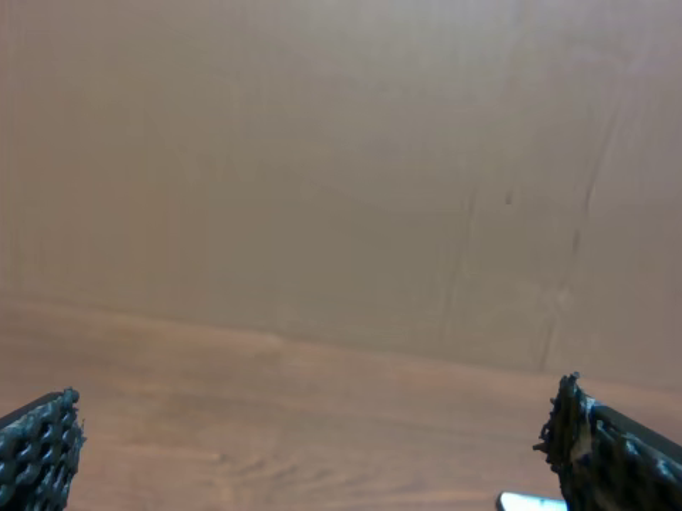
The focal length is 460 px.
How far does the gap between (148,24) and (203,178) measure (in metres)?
0.203

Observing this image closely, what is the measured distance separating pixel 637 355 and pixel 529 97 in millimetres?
390

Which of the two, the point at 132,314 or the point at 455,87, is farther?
the point at 132,314

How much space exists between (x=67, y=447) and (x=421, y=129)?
0.570m

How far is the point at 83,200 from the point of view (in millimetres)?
614

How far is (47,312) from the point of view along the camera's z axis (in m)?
0.614

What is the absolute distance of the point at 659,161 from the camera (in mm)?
608

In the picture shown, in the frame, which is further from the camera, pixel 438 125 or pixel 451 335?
pixel 451 335

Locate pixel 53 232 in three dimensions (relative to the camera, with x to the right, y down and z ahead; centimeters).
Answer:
(-41.1, -3.4, 62.5)

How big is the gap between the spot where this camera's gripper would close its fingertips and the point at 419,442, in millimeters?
422

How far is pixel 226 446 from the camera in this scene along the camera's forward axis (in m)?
0.425

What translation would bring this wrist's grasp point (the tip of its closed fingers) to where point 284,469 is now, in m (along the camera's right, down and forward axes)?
(-0.041, 0.158, 0.315)

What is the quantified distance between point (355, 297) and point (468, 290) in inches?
6.03

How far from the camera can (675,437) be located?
0.558 meters

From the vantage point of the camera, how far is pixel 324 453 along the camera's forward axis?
0.437 meters

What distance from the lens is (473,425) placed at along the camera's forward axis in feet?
1.704

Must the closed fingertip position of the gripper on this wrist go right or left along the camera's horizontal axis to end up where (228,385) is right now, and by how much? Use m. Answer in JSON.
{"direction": "left", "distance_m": 0.120}

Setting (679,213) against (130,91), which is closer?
(130,91)

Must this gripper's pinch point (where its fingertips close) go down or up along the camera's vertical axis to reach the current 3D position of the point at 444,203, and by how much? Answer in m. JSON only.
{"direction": "up", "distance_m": 0.102}

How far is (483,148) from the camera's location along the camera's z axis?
0.602 meters

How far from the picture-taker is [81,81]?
0.578 meters

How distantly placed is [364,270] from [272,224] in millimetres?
141

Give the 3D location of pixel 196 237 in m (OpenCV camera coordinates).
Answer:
(-0.200, -0.025, 0.627)

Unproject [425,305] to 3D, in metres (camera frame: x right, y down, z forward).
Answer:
(0.116, 0.070, 0.654)

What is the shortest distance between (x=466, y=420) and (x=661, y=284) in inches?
13.55
